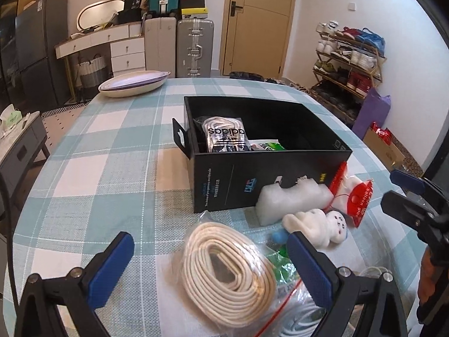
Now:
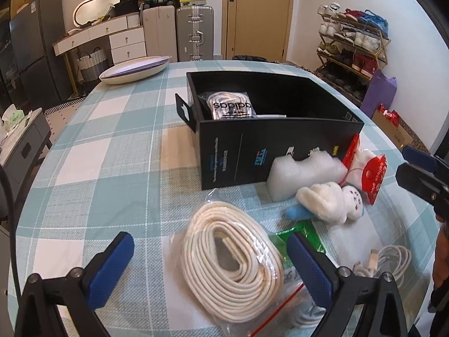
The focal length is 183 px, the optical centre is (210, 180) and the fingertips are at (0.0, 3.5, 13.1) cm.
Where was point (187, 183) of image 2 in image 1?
[181, 206]
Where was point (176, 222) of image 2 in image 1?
[170, 242]
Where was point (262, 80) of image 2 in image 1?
[257, 105]
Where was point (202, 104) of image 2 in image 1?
[197, 128]
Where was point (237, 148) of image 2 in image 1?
[228, 178]
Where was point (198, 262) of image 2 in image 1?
[197, 275]
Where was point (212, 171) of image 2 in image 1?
[204, 197]
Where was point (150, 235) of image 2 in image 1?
[145, 253]
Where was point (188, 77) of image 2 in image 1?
[185, 101]
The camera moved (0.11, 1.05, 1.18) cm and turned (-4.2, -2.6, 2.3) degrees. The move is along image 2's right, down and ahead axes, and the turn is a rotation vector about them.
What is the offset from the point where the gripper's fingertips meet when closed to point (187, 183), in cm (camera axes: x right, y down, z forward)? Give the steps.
In image 1: (181, 206)
Lens distortion: small
With the camera's turn undone = (181, 206) rotated by (4.2, 2.6, -2.3) degrees = (190, 193)
Shift in y = 193 - 183 = 10 px
Pixels from centre = 193 - 180 = 13 px
Depth = (focal length * move down - pixels from centre * move ahead) / shift = (183 * 1.05 - 13 * 1.18) / 10 = (192.15 - 15.34) / 10 = 176.81 / 10 = 17.7 cm
Right of the camera = (x - centre x) * depth / focal length = (187 - 210) * 17.7 / 183 = -2.2 cm
Down from the camera = (y - centre y) * depth / focal length = (183 - 180) * 17.7 / 183 = 0.3 cm
From the fingertips = (right, down, depth) - fingertips = (-2.2, 0.3, 17.7) - (0.0, 3.5, 13.1) = (-2.2, -3.2, 4.6) cm
Is that point where the fingertips would close? no
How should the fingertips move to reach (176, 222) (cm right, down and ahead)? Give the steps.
In image 1: (170, 242)
Lens distortion: small
With the camera's turn undone = (170, 242) rotated by (4.2, 2.6, -2.3) degrees = (182, 228)
Shift in x = 182 - 176 = 6 px, too small to triangulate
Depth: about 15.1 cm
Right of the camera: about -2.9 cm
Down from the camera: about 3.6 cm
From the fingertips = (right, down, depth) - fingertips = (-2.9, 3.6, 15.1) - (0.0, 3.5, 13.1) = (-2.9, 0.1, 2.0) cm
Is that point where the fingertips would close? no
